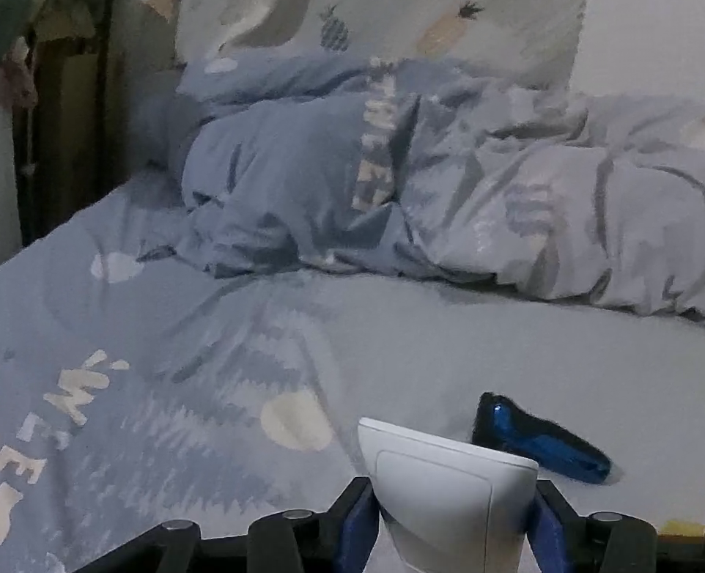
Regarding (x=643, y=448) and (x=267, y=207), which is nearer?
(x=643, y=448)

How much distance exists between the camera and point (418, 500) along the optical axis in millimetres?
131

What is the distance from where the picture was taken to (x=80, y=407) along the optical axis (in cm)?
49.6

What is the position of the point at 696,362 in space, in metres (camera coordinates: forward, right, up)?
(0.693, 0.509, -0.102)

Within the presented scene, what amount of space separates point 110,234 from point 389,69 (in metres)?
0.661

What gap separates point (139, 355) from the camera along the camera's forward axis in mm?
577

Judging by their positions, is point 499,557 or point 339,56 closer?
point 499,557

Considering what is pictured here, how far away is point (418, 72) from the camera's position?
3.719ft

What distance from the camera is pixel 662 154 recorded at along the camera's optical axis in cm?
92.0

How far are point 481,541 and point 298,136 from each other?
74.8cm

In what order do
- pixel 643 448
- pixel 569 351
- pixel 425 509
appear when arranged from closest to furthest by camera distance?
pixel 425 509 → pixel 643 448 → pixel 569 351

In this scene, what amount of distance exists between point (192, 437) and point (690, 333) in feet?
2.495

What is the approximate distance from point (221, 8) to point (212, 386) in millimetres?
1081

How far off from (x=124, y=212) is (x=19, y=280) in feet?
0.867

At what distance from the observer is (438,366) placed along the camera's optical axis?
0.617 m

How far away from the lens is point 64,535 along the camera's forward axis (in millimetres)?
356

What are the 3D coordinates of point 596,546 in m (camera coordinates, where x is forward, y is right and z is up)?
(0.092, 0.048, -0.052)

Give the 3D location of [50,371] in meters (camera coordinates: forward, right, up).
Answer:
(0.535, -0.339, -0.079)

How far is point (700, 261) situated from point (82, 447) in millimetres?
926

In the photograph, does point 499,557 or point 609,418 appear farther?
point 609,418

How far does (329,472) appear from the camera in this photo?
45.9 cm

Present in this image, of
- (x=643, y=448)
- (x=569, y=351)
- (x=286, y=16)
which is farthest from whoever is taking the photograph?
(x=286, y=16)

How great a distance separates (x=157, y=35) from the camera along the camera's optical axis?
130.1cm
